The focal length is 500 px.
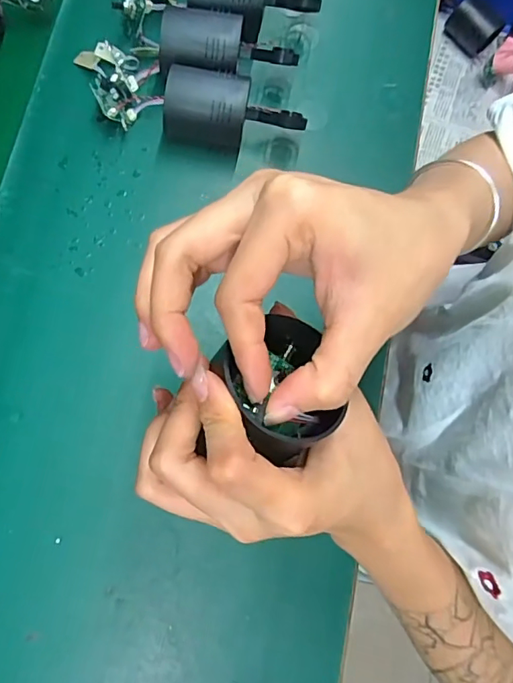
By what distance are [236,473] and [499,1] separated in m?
0.904

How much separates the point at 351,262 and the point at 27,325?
0.986ft

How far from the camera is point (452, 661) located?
12.33 inches

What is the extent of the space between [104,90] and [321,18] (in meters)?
0.219

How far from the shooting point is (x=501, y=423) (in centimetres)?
28.4

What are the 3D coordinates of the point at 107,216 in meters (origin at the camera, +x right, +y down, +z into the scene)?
(-0.130, -0.109, 0.407)

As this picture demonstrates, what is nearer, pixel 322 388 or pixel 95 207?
pixel 322 388

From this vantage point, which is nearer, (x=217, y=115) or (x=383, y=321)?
(x=383, y=321)

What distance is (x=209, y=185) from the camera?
0.423 meters

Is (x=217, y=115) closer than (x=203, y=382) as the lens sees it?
No

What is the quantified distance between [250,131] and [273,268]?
31.3cm

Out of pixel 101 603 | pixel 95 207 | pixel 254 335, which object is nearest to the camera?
pixel 254 335

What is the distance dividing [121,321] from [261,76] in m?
0.257

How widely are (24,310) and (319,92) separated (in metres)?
0.323

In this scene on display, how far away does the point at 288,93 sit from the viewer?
44.6 centimetres

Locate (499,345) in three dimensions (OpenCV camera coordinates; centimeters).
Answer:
(13.1, 0.0, 29.3)

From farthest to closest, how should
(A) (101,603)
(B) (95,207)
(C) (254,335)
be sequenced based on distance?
(B) (95,207) > (A) (101,603) > (C) (254,335)

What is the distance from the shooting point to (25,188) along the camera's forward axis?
0.401m

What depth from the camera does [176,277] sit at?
0.174m

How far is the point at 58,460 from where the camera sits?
0.368 meters

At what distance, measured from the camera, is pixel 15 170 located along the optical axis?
402mm

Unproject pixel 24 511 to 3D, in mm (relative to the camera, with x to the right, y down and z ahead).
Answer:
(-175, 123, 357)

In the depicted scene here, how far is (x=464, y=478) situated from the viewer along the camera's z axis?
1.012 ft
